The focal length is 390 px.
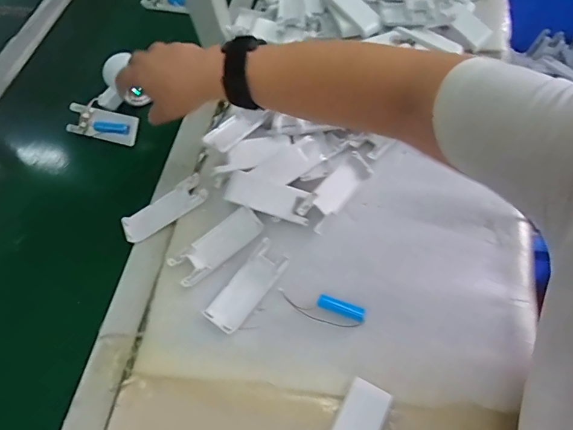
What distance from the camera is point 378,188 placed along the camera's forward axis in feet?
1.548

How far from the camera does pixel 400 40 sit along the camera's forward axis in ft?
1.762

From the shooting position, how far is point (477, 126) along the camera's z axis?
10.51 inches

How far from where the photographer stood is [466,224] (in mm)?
438

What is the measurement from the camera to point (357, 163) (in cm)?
47.1

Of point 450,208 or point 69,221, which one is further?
point 69,221

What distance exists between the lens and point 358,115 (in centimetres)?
35.5

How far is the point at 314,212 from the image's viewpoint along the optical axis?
454 mm

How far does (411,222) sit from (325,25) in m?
0.314

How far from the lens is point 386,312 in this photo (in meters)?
0.406

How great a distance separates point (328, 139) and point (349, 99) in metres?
0.142

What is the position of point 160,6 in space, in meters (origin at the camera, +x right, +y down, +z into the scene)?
(-0.207, -0.349, 0.677)

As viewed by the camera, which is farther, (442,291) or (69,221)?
(69,221)

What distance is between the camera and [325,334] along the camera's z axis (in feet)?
1.308

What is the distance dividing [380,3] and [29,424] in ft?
2.383

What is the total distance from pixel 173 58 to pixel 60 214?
0.349 meters

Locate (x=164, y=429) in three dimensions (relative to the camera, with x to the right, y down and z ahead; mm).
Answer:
(-113, 202, 380)

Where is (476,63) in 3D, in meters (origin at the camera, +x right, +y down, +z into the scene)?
(0.136, -0.108, 0.267)

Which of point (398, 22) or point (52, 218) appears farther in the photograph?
point (52, 218)

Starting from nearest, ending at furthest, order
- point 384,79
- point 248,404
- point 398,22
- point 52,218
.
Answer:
point 384,79, point 248,404, point 398,22, point 52,218

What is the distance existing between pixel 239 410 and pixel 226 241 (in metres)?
0.171

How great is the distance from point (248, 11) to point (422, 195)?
394mm

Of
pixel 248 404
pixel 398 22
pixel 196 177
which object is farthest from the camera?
pixel 398 22
